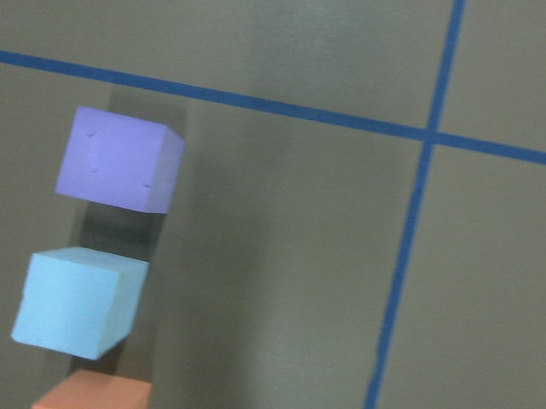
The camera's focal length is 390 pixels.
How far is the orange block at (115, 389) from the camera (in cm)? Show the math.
Real size: about 6.8 cm
Edge pixels: (54, 389), (150, 389)
Size in the image = 150 - 54 = 96 px
Depth = focal length * real size / size in the image = 390 * 6.8 / 96 = 27.6 cm
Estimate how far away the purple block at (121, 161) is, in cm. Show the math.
Real size: about 8.0 cm
Edge pixels: (67, 149), (177, 174)
Size in the image = sqrt((177 - 67)^2 + (174 - 149)^2) = 113 px
Depth = focal length * real size / size in the image = 390 * 8.0 / 113 = 27.6 cm
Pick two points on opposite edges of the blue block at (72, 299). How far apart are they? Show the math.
Real size: about 8.2 cm
Edge pixels: (24, 288), (134, 314)
Size in the image = sqrt((134 - 24)^2 + (314 - 288)^2) = 113 px
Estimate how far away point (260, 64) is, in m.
0.32
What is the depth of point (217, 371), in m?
0.32
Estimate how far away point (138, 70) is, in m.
0.32
